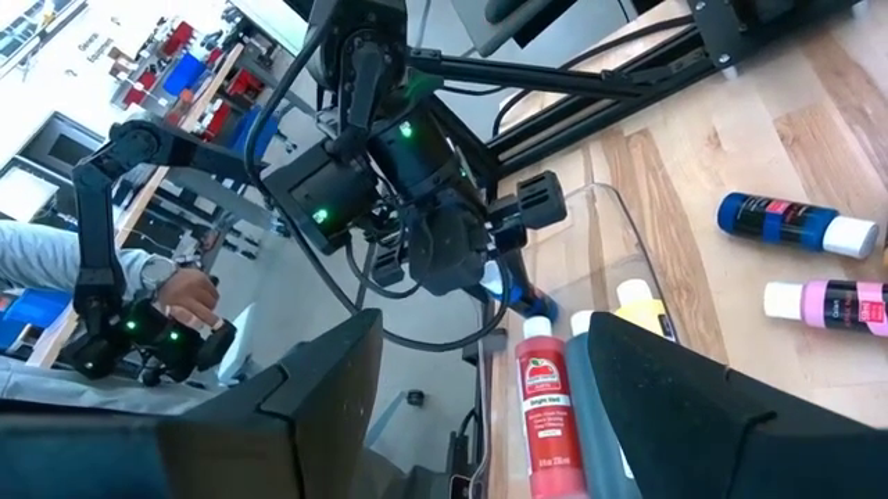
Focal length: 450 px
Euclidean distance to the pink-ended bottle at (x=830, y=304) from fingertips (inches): 12.3
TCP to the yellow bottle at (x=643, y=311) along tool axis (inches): 9.1
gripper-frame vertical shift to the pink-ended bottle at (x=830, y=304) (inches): down: 3.3
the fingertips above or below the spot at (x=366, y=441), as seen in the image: above
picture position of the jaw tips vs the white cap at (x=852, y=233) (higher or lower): lower
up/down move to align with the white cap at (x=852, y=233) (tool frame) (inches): down: 1.7
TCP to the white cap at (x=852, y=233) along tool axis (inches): 8.0
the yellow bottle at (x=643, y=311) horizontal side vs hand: right
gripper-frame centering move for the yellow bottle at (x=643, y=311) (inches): right: 6.0, down: 4.7
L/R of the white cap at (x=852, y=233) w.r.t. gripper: right
